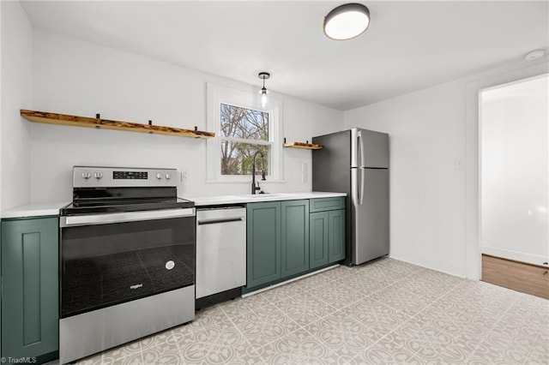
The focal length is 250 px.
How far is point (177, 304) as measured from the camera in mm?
1986

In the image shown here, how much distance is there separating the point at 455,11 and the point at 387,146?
2035mm

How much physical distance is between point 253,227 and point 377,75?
2.24 m

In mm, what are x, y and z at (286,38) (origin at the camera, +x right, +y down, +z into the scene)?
(99, -1241, 2176)

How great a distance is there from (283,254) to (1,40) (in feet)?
8.75

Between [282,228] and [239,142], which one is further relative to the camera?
[239,142]

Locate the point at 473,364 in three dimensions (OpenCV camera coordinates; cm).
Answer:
(123, 113, 157)

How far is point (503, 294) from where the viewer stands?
8.37ft

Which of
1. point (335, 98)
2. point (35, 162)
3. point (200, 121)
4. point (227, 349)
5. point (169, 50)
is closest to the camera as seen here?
point (227, 349)

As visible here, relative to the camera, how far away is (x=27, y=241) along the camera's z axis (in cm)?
150

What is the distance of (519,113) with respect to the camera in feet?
11.9

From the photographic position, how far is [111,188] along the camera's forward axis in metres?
2.20

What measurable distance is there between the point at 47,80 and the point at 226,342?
8.24ft

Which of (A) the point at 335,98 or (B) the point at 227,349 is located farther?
(A) the point at 335,98

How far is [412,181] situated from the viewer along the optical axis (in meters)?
3.52

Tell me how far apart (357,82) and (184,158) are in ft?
7.49

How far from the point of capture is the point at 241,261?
7.95 feet

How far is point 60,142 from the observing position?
213cm

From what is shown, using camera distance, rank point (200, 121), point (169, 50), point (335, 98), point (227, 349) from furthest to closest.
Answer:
point (335, 98) > point (200, 121) > point (169, 50) > point (227, 349)

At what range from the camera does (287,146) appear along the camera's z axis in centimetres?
350

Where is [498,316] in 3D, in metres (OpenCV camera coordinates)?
(1.89, 1.13, 2.13)

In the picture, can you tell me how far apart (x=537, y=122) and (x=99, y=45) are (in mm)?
5329

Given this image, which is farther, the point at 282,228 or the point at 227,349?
the point at 282,228
